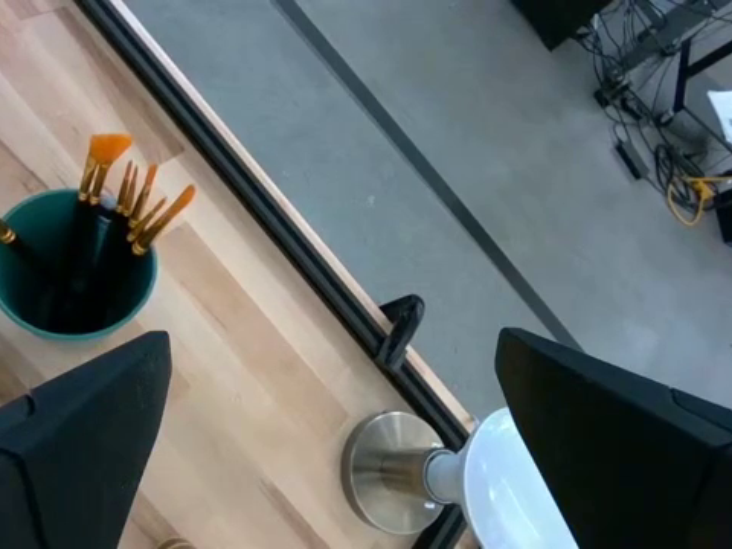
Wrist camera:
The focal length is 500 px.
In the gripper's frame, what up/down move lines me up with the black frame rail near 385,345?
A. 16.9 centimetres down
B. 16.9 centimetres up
A
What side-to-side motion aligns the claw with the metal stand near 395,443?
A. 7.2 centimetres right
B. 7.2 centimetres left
A
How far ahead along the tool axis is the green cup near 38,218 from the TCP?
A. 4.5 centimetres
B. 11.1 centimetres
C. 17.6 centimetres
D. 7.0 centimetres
C
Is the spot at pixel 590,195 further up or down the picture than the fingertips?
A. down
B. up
B
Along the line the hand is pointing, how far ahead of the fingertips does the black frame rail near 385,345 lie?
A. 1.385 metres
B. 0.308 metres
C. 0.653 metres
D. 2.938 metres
B
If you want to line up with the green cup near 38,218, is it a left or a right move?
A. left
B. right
A
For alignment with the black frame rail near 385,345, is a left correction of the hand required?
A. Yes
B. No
B
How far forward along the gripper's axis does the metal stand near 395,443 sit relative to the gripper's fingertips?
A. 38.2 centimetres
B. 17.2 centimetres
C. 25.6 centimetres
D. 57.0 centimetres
C
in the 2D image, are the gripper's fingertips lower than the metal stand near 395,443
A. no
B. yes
A
